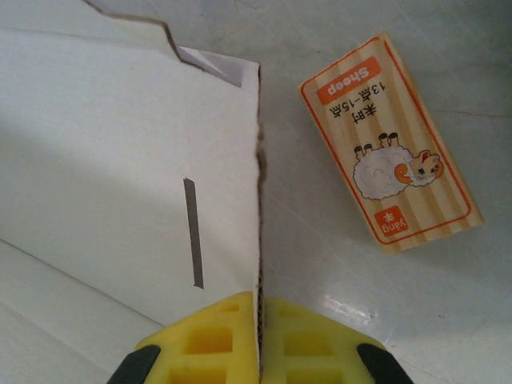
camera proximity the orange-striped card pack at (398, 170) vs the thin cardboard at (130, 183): the orange-striped card pack
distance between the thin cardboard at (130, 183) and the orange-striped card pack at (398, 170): 11.5 centimeters
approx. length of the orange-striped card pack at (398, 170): 5.8 centimeters
